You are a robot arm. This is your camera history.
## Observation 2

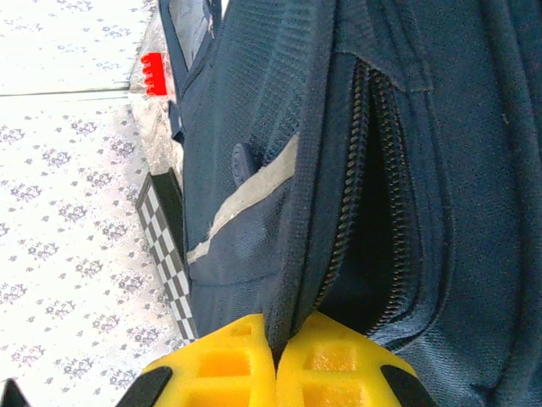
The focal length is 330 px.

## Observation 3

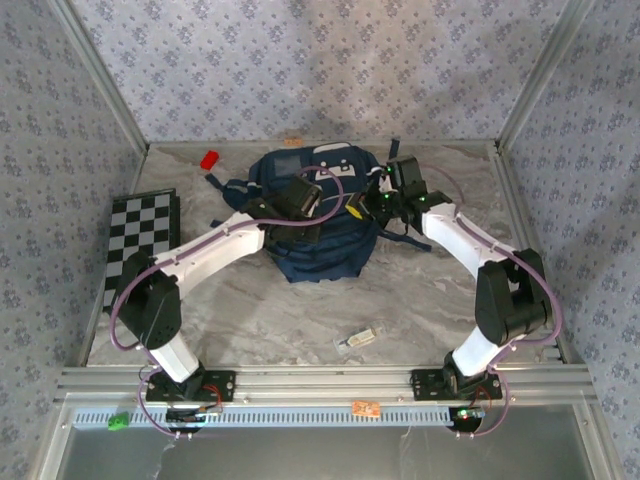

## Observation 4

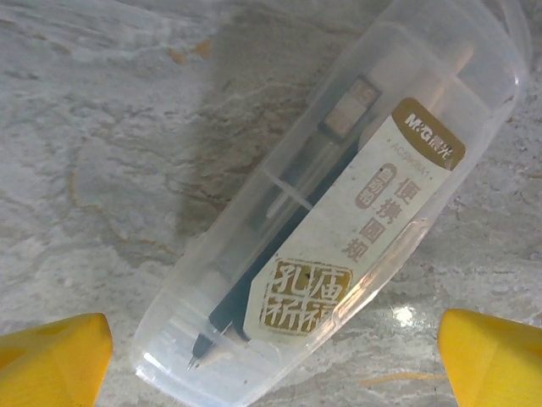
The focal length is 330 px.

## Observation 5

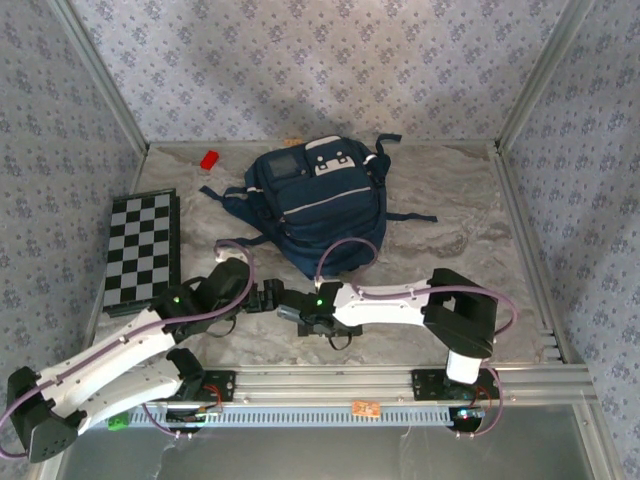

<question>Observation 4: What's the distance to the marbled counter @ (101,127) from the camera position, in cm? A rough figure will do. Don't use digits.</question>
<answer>nine centimetres</answer>
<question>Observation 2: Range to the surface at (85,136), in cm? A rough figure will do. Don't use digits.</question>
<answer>seventy centimetres</answer>
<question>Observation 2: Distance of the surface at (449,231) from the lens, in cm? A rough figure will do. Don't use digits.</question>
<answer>eight centimetres</answer>
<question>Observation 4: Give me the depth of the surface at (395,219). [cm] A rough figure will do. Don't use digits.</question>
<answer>nine centimetres</answer>
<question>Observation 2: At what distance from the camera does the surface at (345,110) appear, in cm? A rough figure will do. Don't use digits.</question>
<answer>seven centimetres</answer>
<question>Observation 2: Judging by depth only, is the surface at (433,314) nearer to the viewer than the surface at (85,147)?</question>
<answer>yes</answer>
